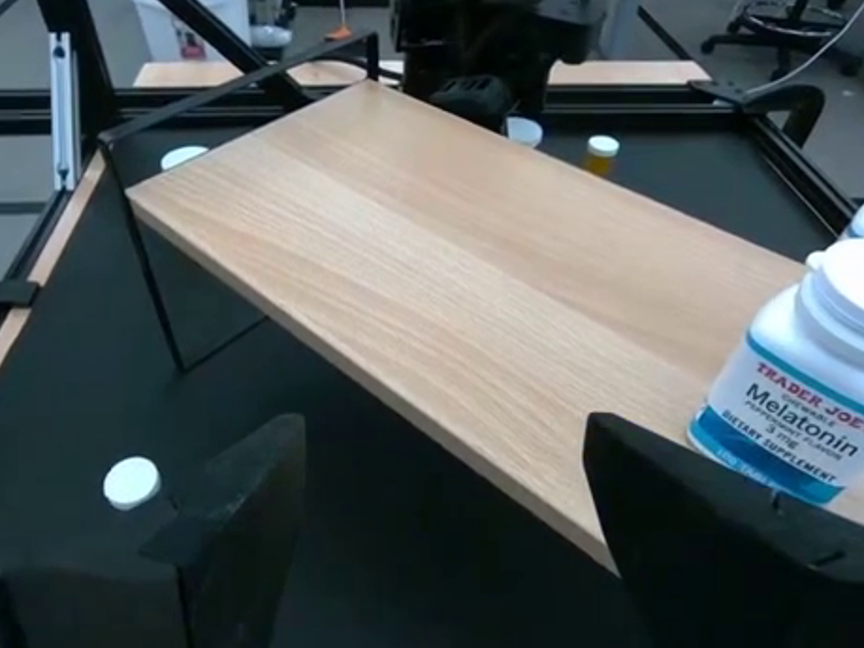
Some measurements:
If a horizontal line swept down the image from its top edge, which would it touch first, the white cap at (132, 477) or the white bottle at (836, 375)?

the white bottle

Scanning this photo from bottom to top, which do you reach first, the white bottle at (836, 375) or the white cap at (132, 477)?

the white cap

Suppose the image is cut down the middle and the two halves trade places. Would the white bottle at (836, 375) then sit in the right-hand half?

no

Which direction, right or left, do you sweep the white bottle at (836, 375) to get it farther from the gripper, as the camera sees it?

right

A hand reaching in from which edge of the photo is less likely to knock the white cap at (132, 477), left or right?

right

